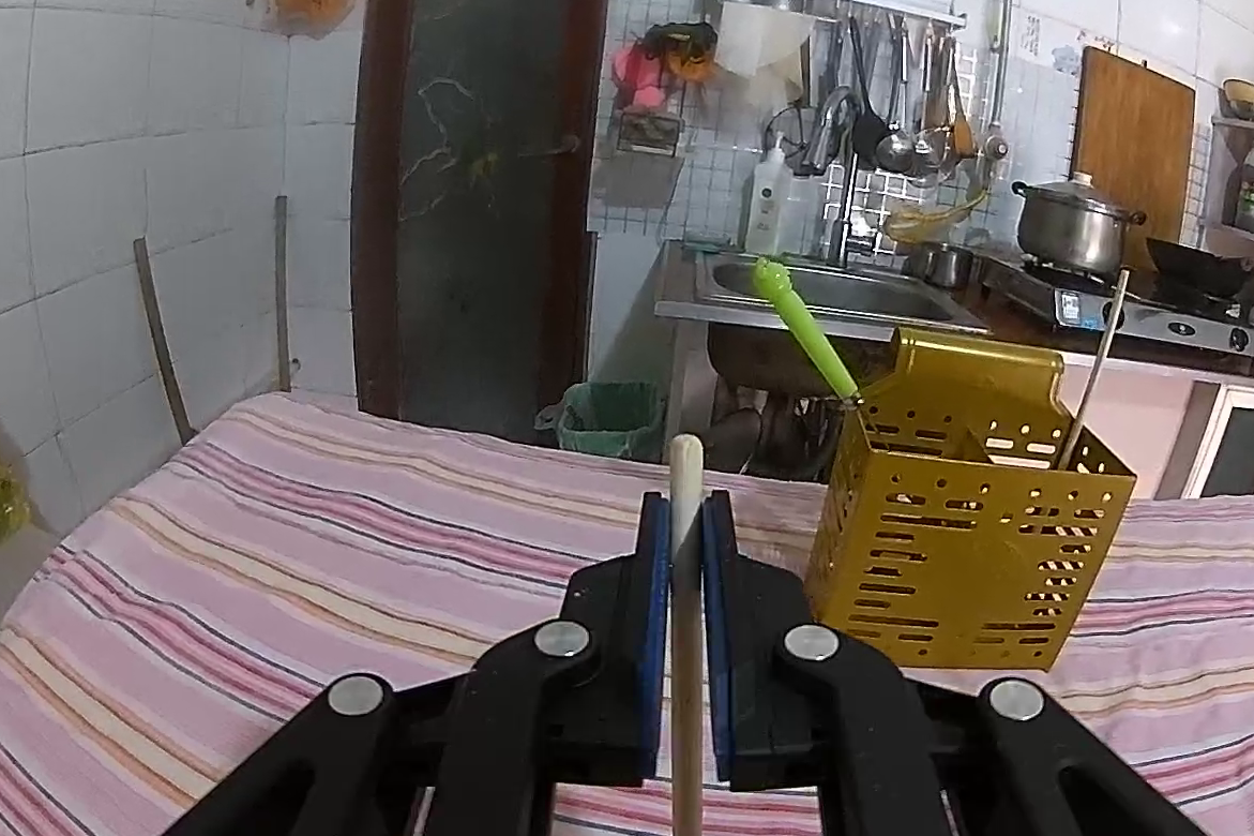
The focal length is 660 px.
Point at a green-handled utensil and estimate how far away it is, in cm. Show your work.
Location: (809, 339)
Edges: (758, 258), (844, 402)
Span in the image = sqrt((844 - 758)^2 + (402 - 258)^2) = 168 px
Actual span: about 8.6 cm
Distance = focal length * actual span / span in the image = 660 * 8.6 / 168 = 33.8 cm
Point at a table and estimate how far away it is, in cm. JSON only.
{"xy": [257, 580], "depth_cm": 29.6}
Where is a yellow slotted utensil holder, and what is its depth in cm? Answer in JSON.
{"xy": [975, 537], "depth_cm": 29.2}
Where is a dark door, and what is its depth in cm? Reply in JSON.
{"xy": [471, 119], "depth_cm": 149.7}
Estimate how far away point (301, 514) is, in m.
0.361
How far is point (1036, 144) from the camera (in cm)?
146.0
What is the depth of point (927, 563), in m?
0.299
